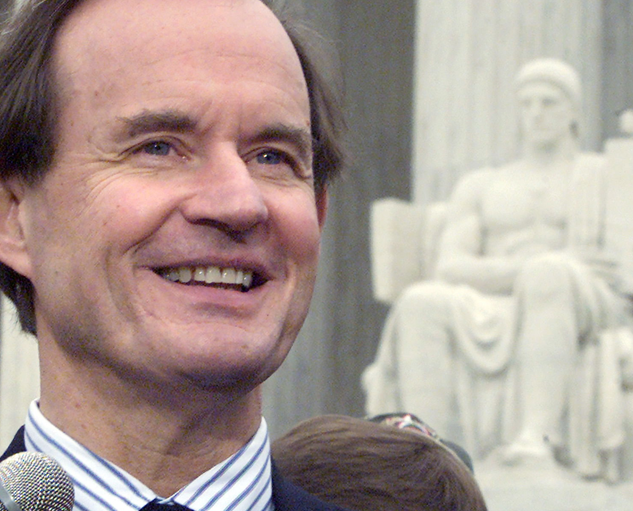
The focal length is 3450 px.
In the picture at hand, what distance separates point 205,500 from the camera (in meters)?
4.94

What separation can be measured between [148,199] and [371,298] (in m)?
39.2

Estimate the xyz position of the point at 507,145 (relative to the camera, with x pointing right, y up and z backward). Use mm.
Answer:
(1539, 889, -27829)

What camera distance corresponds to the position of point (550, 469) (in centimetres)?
2325

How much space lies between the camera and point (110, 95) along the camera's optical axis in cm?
513

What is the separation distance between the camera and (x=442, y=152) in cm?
2843

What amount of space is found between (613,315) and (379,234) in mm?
3557

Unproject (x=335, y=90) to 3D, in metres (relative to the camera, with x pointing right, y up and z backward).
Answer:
(0.04, 0.30, -6.34)

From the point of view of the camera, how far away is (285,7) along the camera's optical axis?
614cm

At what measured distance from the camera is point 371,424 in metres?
7.98

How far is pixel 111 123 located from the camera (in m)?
5.10

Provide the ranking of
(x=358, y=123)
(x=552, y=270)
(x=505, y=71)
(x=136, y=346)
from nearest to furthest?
(x=136, y=346)
(x=552, y=270)
(x=505, y=71)
(x=358, y=123)

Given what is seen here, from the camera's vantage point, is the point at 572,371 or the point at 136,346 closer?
the point at 136,346

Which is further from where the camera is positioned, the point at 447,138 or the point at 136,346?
the point at 447,138

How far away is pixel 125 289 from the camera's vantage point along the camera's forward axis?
16.2ft

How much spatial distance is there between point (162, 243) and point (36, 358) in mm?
25369

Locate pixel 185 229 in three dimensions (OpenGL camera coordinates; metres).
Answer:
(-0.19, 0.04, -4.93)

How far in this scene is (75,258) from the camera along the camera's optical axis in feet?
16.5

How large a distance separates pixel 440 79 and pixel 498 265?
13.4 feet

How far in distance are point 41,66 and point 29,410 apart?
53 cm

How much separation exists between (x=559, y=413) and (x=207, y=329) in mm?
19170

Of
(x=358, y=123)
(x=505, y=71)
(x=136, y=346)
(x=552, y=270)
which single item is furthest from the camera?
(x=358, y=123)

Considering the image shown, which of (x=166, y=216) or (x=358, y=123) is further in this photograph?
(x=358, y=123)
